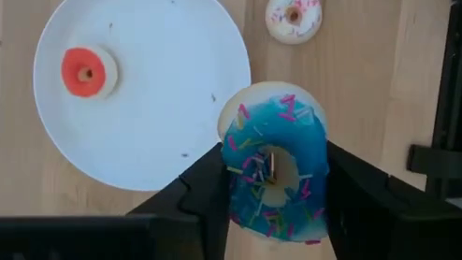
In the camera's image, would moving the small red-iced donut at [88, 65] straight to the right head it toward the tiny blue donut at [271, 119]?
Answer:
Yes
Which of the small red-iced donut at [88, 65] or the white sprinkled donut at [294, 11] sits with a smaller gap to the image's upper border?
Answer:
The white sprinkled donut
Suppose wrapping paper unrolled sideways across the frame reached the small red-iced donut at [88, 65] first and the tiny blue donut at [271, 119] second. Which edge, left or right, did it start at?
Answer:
Left
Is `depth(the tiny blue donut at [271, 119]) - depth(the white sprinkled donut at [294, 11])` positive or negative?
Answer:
Negative
